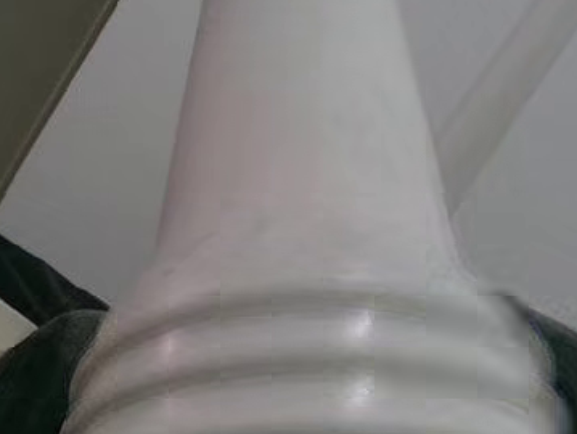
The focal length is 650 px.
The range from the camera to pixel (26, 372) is 6.7cm.
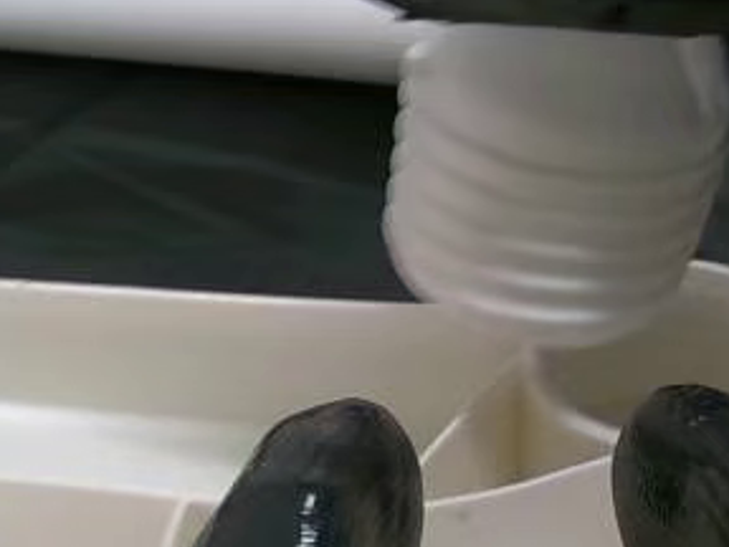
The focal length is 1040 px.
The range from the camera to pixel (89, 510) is 16.8cm.
